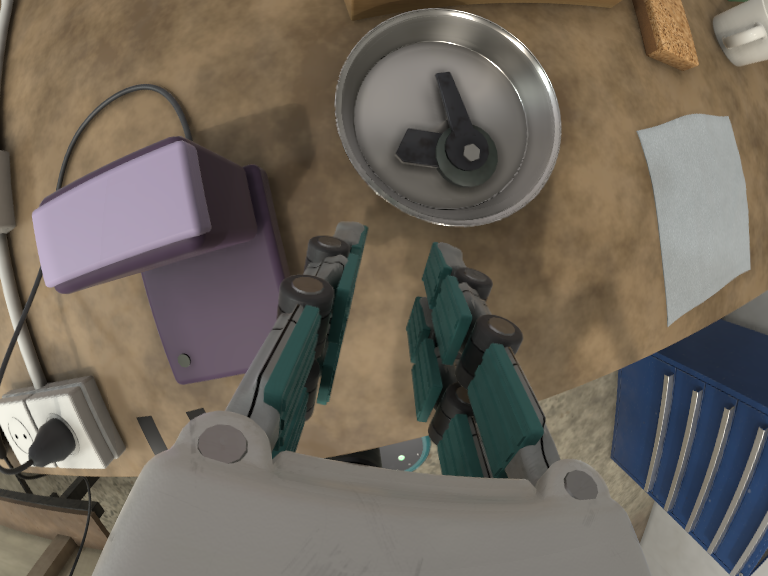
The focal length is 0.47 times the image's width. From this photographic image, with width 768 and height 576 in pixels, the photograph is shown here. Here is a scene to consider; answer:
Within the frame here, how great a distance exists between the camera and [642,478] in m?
1.151

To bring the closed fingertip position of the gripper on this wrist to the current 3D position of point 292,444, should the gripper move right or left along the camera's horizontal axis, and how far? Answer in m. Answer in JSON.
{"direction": "left", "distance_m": 0.026}

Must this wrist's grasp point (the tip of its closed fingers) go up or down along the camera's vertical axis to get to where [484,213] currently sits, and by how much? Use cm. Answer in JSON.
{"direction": "up", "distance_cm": 5.4}

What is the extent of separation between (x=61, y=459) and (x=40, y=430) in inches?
1.21

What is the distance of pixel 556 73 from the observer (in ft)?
0.789

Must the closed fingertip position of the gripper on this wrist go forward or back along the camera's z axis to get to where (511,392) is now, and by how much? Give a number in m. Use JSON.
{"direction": "back", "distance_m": 0.071}

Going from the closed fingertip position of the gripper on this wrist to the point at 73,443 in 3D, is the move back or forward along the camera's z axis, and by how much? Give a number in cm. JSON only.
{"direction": "forward", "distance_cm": 6.4}

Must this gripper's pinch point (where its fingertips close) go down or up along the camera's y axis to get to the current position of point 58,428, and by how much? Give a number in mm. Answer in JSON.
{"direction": "down", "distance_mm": 114}

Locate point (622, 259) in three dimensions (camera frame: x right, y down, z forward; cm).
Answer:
(21.3, -2.5, 27.5)

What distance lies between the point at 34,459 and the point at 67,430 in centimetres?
4.5

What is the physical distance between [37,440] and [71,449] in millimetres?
35

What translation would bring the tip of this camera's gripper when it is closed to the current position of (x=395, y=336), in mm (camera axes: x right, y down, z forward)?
(7, 30, 117)

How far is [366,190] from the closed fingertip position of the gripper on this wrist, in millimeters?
122

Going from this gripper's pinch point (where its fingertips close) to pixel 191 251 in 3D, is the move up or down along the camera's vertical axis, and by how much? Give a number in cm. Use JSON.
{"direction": "up", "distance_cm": 2.0}

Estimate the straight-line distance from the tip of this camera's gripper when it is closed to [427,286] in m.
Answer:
0.018

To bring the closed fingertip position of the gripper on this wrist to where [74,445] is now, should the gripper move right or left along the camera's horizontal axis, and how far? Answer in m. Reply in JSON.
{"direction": "left", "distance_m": 0.275}

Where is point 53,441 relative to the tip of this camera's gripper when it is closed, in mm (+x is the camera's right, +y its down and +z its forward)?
(-277, 122, 43)

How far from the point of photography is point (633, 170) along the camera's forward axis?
0.857 ft

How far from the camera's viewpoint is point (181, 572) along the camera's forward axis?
0.027 metres

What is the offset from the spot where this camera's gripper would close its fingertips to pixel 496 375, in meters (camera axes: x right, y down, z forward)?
(0.026, 0.016, -0.064)
